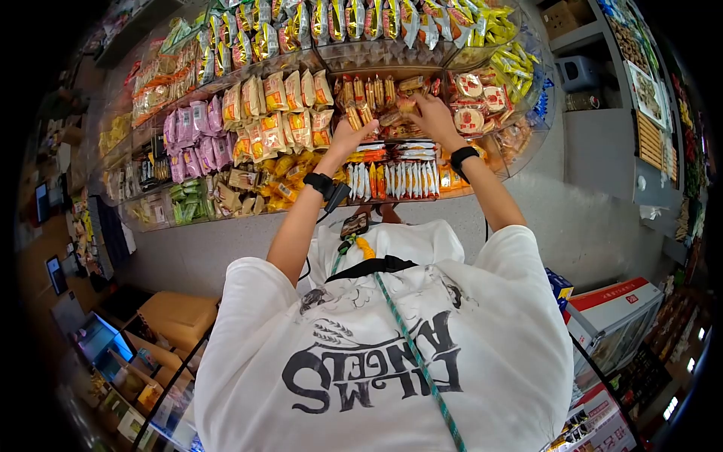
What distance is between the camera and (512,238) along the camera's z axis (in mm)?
329

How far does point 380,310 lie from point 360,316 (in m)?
0.037

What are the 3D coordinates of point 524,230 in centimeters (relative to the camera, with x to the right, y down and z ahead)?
(27.4, -1.4, 34.7)

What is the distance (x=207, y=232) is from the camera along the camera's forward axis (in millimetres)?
1632

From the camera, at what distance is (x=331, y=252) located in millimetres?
522

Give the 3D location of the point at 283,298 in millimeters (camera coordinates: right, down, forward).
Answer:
(-130, 90, 326)

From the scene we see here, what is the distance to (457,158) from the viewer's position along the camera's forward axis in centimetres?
43.8

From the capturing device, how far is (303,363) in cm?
20.9

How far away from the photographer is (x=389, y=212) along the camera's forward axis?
1.335 m

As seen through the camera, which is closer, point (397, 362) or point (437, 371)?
point (437, 371)

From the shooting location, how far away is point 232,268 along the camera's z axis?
32.6cm

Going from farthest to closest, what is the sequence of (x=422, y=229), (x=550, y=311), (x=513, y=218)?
(x=422, y=229)
(x=513, y=218)
(x=550, y=311)

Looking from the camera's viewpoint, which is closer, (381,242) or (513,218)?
(513,218)

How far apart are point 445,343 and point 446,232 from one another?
1.256ft

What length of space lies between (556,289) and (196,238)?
3095mm

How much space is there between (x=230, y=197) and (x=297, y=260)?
0.511 meters

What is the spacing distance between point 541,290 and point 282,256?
40.7 cm

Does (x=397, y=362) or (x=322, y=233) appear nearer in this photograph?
(x=397, y=362)

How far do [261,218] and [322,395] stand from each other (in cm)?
169.9

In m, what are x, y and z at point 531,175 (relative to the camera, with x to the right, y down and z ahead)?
(1.268, -0.493, 1.446)

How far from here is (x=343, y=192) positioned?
1.555 ft

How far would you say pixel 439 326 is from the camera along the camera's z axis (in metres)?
0.248

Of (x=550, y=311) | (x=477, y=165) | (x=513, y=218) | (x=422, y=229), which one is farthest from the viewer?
(x=422, y=229)
